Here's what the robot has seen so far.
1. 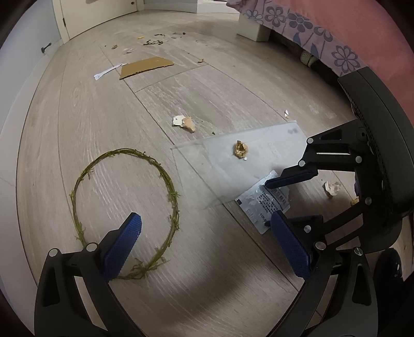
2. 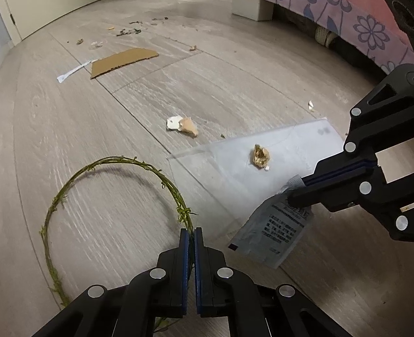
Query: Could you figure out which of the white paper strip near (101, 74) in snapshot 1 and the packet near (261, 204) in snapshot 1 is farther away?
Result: the white paper strip
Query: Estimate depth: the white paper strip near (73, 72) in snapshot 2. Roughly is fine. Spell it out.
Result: two hundred eighty millimetres
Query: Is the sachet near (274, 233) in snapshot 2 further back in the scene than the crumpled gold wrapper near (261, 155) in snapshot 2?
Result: no
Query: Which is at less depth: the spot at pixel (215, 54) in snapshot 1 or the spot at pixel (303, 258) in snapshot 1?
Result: the spot at pixel (303, 258) in snapshot 1
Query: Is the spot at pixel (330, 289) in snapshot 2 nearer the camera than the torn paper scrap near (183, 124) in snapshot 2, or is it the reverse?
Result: the spot at pixel (330, 289) in snapshot 2
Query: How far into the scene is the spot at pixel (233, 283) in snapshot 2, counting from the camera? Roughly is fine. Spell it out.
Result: sixty-eight millimetres
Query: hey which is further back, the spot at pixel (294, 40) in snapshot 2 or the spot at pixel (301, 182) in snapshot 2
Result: the spot at pixel (294, 40) in snapshot 2
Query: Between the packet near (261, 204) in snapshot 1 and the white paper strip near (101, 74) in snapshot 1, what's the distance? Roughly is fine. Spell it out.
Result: four hundred twenty-three millimetres
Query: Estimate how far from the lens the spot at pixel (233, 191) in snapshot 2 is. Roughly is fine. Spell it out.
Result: one hundred sixty-two millimetres
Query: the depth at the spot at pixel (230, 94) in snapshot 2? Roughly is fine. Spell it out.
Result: two hundred twenty-nine millimetres
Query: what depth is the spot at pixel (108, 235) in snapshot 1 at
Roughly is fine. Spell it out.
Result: seventy-five millimetres
